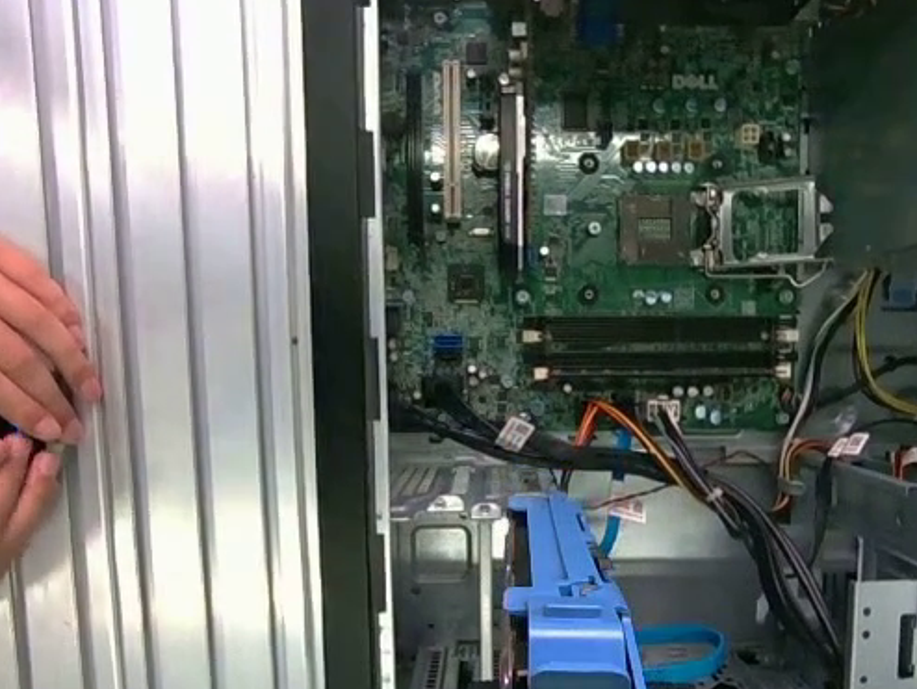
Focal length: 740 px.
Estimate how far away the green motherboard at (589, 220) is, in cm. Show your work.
Physical size ~ 20.2 cm
Opposite edges: (585, 401), (594, 46)
Size in pixels = sqrt((594 - 585)**2 + (401 - 46)**2) = 355 px
Distance = focal length * physical size / size in pixels = 740 * 20.2 / 355 = 42.1 cm
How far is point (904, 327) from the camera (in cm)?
45.1
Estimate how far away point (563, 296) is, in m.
0.43
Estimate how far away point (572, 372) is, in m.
0.42
